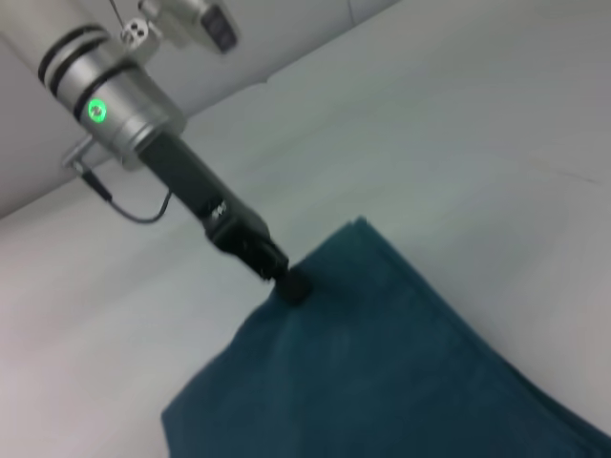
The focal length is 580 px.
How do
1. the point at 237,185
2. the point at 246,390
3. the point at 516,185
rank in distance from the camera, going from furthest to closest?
the point at 237,185 > the point at 516,185 > the point at 246,390

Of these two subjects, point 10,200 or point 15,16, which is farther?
point 10,200

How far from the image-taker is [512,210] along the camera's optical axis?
0.515 meters

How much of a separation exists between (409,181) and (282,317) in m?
0.212

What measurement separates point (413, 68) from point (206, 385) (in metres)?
0.565

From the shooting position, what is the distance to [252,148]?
30.41 inches

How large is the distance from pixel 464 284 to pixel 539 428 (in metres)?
0.136

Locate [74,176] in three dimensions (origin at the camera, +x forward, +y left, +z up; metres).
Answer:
(0.857, 0.348, 0.078)

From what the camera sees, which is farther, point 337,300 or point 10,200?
point 10,200

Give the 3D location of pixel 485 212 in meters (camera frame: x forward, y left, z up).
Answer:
(0.524, -0.157, 0.016)

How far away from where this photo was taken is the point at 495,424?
0.360 meters

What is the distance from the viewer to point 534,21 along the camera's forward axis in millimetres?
821

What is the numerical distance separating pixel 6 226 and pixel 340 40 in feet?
1.993

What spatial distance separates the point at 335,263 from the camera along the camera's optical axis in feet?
1.699

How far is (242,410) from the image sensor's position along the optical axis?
16.67 inches

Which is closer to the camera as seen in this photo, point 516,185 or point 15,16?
point 15,16

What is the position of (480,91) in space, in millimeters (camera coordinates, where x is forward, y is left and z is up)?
(711, -206, 170)

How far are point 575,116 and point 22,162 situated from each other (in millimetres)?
702

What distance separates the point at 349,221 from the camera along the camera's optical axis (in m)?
0.566

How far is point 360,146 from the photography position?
2.266ft

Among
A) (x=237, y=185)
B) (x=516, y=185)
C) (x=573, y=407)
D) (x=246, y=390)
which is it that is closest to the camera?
(x=573, y=407)

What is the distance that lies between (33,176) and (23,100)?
0.108 meters

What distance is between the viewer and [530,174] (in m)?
0.546
